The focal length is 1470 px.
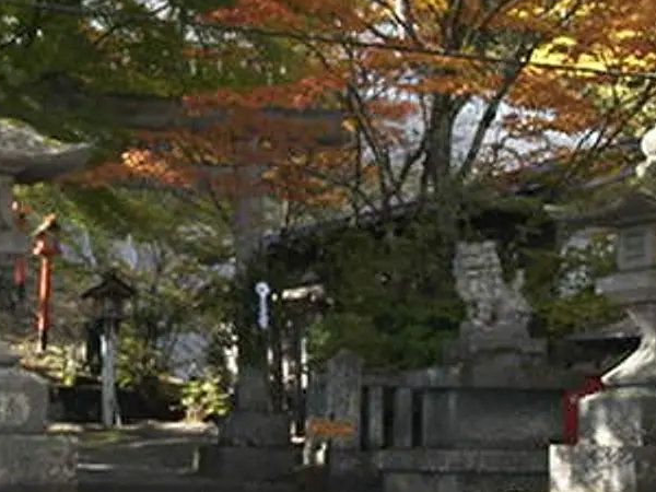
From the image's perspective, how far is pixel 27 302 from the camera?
35187 millimetres

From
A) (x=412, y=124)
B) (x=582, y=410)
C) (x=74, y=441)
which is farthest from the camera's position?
(x=412, y=124)

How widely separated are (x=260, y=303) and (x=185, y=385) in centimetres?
1138

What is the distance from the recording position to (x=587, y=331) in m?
16.4

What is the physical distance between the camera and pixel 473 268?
49.6 feet

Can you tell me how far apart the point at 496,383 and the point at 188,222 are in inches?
616

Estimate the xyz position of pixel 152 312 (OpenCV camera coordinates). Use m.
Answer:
(-3.68, 1.38, 30.95)

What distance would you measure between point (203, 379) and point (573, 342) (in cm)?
1414

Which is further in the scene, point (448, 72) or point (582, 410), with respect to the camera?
point (448, 72)

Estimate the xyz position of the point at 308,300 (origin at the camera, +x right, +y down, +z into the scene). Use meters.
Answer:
(-0.26, 0.73, 19.92)

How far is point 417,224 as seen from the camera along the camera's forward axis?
56.4ft

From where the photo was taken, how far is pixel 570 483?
12025 mm

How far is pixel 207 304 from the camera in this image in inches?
881

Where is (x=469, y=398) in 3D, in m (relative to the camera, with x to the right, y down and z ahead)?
(1.45, 1.56, 15.11)

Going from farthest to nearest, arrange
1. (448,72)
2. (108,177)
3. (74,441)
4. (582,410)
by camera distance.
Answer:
(108,177), (448,72), (582,410), (74,441)

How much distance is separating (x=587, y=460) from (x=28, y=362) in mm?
20063

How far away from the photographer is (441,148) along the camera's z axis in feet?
58.5

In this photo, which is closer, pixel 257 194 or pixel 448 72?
pixel 448 72

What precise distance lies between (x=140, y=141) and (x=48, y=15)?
261 centimetres

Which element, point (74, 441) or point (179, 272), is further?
point (179, 272)

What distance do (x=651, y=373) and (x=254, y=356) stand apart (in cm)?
798

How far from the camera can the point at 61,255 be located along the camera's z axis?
3334cm

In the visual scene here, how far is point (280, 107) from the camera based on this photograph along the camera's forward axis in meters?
17.6
